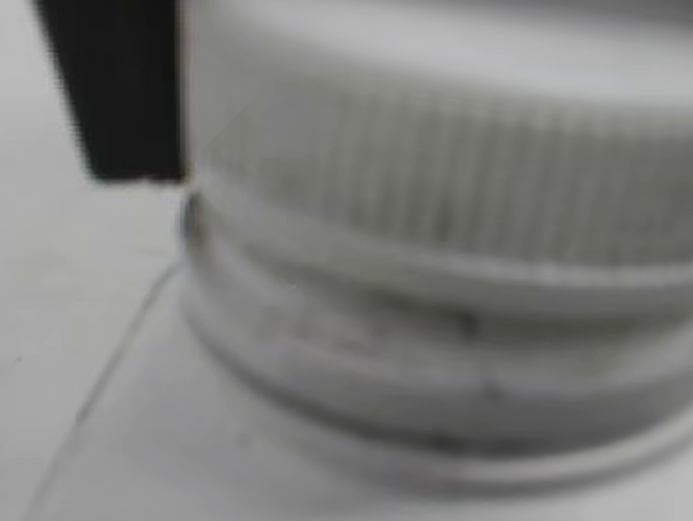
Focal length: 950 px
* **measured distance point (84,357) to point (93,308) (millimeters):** 22
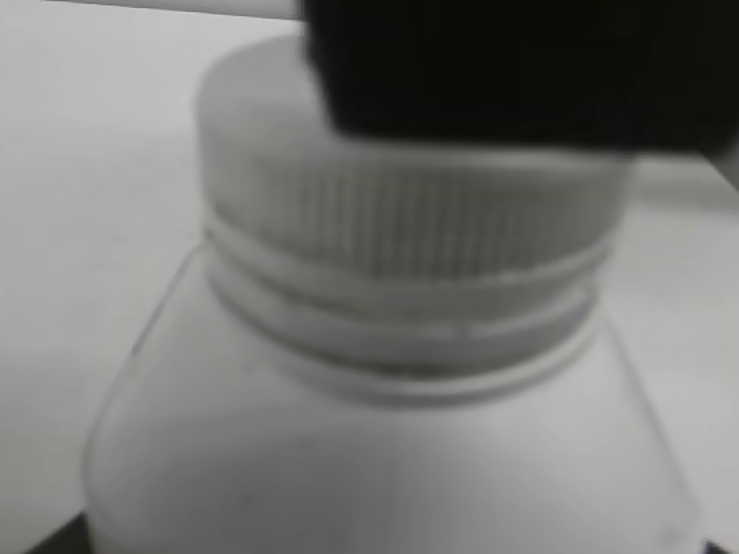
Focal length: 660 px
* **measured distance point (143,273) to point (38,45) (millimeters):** 330
